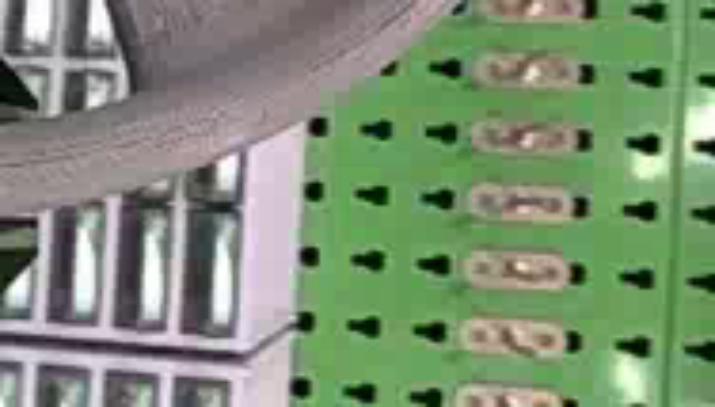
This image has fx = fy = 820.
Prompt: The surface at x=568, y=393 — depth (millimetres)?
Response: Maybe 599 mm.

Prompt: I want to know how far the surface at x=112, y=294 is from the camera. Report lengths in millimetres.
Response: Depth: 486 mm.

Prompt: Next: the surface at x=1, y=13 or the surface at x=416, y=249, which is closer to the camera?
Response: The surface at x=1, y=13 is closer.

